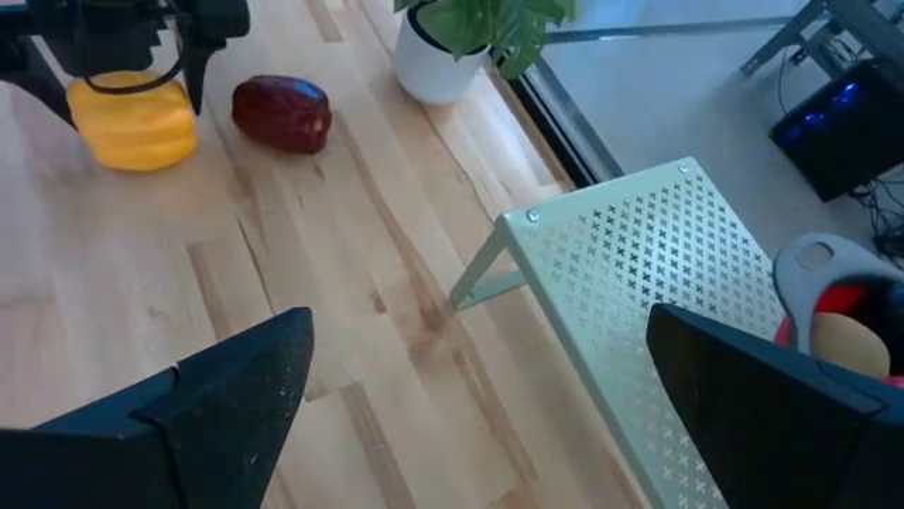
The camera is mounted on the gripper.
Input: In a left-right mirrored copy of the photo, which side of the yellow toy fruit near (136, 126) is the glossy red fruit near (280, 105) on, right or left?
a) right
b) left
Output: b
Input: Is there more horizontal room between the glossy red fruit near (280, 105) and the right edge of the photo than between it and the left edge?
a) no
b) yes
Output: b
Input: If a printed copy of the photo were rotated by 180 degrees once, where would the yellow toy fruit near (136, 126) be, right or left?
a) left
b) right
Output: b
